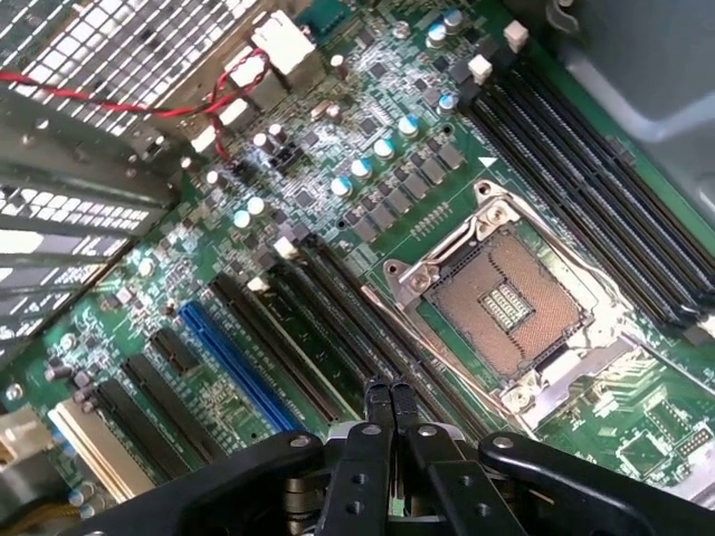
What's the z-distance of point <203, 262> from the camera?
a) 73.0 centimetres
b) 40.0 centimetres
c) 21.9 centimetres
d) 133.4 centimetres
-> c) 21.9 centimetres
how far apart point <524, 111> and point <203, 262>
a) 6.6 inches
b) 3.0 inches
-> a) 6.6 inches
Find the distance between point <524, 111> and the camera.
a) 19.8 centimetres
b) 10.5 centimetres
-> a) 19.8 centimetres
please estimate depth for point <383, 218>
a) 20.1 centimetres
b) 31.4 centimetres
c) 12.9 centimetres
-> a) 20.1 centimetres
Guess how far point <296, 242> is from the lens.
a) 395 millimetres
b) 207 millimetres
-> b) 207 millimetres
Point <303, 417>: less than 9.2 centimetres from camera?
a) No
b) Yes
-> a) No
